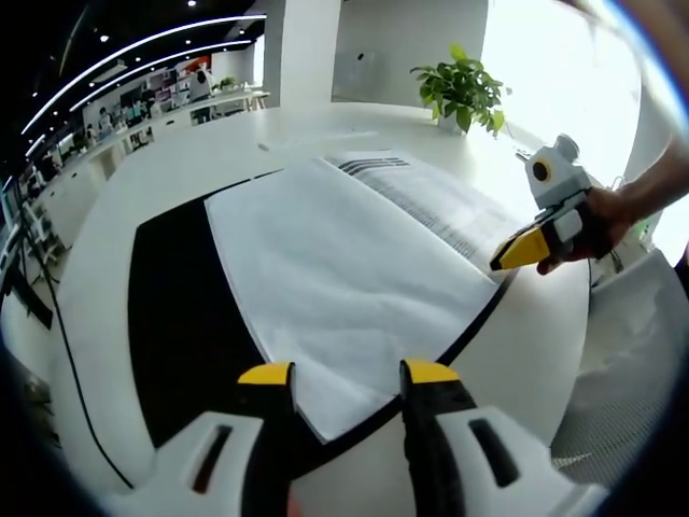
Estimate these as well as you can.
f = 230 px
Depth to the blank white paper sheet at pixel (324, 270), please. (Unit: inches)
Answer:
7.1 inches.
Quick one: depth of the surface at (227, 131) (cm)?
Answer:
51.0 centimetres.
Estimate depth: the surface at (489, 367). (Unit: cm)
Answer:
13.0 centimetres.
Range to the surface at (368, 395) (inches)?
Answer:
4.6 inches.
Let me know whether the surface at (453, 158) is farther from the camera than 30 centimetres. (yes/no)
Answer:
Yes.
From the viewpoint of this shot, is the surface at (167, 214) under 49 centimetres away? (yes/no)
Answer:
Yes.
